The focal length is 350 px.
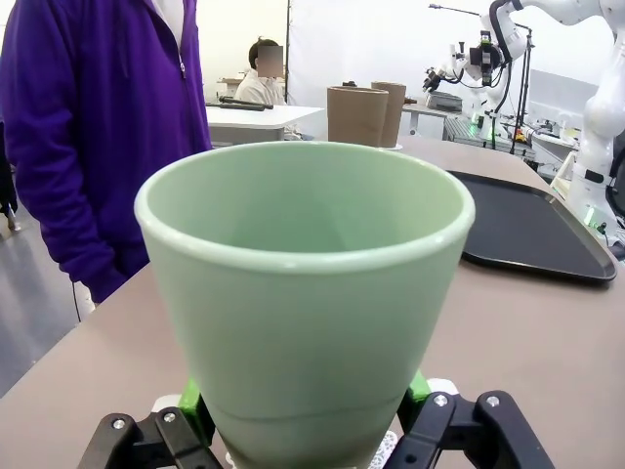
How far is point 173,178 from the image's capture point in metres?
0.090

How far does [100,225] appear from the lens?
20.41 inches

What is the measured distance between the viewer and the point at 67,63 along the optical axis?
1.263ft

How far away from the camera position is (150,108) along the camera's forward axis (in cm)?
50.8

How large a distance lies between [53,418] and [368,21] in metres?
3.521

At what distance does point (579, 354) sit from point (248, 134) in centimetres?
115.2

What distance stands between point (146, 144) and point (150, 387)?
1.394 feet

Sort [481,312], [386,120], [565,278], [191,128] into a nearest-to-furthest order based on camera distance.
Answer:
[481,312] → [565,278] → [191,128] → [386,120]

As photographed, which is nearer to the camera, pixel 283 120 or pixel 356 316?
pixel 356 316

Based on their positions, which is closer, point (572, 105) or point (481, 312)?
point (481, 312)

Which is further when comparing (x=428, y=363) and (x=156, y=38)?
(x=156, y=38)

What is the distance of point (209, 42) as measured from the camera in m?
3.785

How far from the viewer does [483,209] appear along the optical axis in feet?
1.692

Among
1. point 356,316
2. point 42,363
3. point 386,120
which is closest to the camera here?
point 356,316

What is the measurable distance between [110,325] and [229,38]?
433.6cm

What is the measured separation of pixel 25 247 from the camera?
2.020 meters

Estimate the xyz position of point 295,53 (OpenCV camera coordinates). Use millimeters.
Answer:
(-104, -1857, 3150)

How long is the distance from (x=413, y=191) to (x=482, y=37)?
92.0cm

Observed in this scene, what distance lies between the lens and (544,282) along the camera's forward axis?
0.339 m

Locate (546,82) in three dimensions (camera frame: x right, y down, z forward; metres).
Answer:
(1.756, -1.166, 1.979)

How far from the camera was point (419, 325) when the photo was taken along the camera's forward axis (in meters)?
0.071

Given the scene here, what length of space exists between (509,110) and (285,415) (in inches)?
115.67

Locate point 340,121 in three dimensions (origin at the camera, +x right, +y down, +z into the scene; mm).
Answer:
(47, -163, 460)
